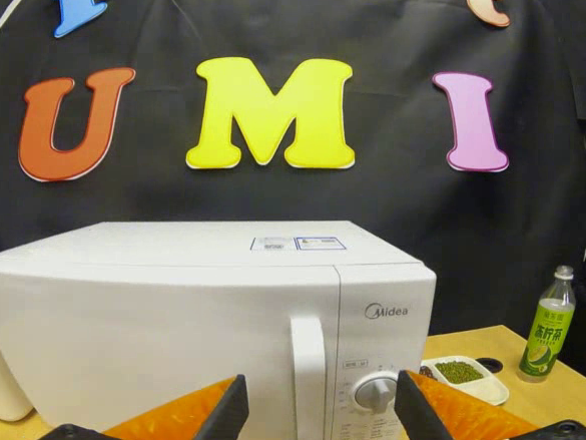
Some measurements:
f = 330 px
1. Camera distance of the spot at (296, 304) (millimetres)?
198 millimetres.
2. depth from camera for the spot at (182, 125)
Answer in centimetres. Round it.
It's roughly 60 centimetres from the lens.
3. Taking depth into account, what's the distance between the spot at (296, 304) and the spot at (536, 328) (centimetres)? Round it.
My estimate is 38 centimetres.
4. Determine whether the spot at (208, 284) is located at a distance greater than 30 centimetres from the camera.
no
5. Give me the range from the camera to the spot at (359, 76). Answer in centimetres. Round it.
Somewhere near 62 centimetres.
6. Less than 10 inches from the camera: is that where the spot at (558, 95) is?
no
